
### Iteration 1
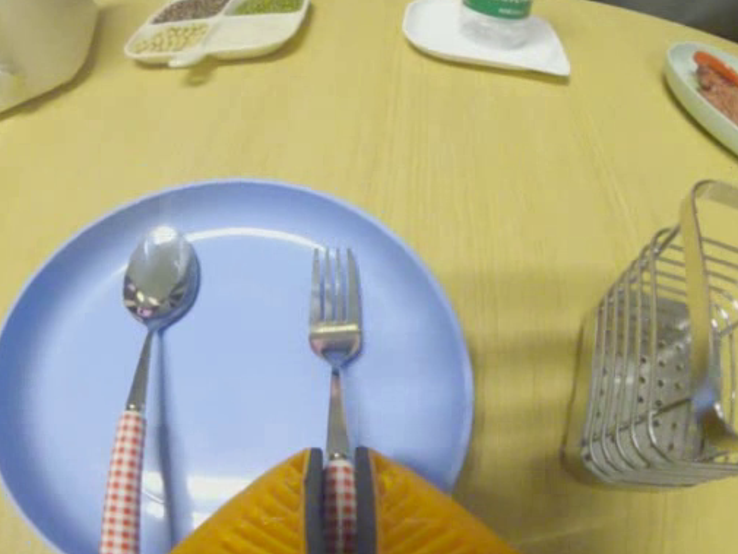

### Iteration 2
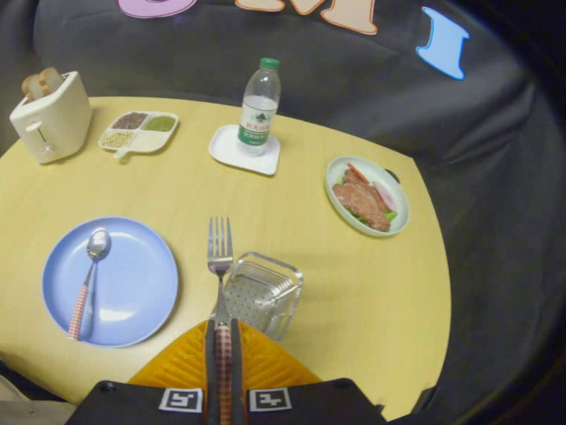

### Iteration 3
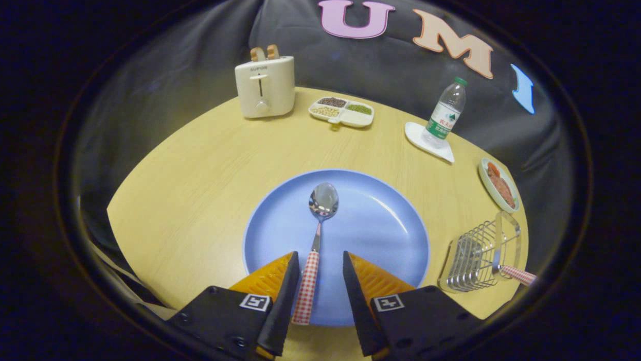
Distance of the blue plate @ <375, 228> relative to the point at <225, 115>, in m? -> 0.492 m
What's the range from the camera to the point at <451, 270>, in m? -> 0.139 m
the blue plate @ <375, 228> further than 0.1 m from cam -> Yes
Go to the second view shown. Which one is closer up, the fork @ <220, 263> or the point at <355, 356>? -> The fork @ <220, 263>
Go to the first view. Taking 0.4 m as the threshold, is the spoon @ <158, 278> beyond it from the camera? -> No
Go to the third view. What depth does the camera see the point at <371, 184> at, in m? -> 0.226 m
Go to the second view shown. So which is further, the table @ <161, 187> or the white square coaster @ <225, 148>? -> The white square coaster
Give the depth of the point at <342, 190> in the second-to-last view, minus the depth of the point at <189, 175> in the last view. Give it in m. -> 0.210 m
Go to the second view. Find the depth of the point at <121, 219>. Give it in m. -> 0.306 m
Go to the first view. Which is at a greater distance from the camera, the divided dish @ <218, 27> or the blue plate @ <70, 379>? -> The divided dish
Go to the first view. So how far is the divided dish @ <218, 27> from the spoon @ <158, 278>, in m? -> 0.295 m
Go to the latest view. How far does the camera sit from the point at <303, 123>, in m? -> 0.371 m
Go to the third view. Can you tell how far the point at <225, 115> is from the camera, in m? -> 0.398 m
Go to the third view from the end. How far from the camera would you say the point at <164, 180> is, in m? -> 0.283 m
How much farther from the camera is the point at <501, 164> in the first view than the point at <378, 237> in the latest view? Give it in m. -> 0.105 m
